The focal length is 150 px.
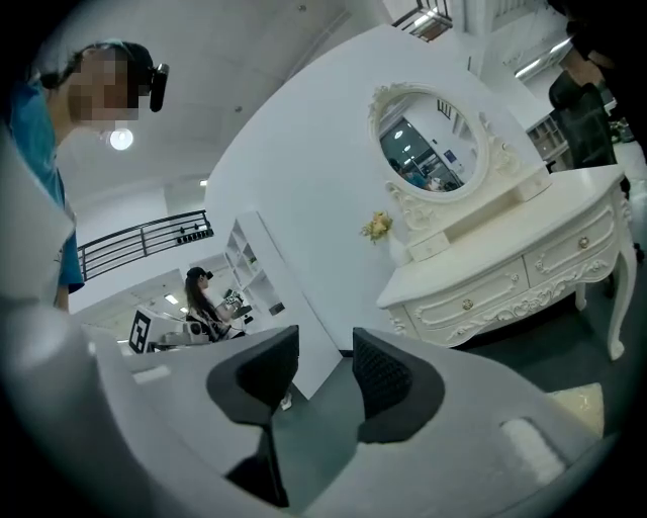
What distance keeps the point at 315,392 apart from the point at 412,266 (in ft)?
4.993

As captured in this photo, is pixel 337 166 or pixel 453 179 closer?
pixel 453 179

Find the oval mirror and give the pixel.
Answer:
(432,141)

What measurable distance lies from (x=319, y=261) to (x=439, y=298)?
2.942 feet

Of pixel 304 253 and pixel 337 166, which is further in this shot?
pixel 304 253

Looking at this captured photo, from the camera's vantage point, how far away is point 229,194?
1.815 metres

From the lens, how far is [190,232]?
103.30 inches

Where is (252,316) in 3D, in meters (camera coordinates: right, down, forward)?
(-1.042, 0.898, 2.069)

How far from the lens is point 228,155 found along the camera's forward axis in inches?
62.50

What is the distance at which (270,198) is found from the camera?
4.363 feet

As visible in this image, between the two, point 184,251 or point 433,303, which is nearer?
point 433,303

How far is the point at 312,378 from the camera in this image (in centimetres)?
127.0

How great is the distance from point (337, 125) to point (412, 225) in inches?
28.73

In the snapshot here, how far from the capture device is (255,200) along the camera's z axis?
1.485m

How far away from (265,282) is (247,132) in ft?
5.641

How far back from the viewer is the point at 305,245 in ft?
4.057

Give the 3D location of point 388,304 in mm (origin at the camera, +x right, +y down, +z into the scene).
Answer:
(234, 170, 500)

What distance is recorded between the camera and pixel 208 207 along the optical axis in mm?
2576
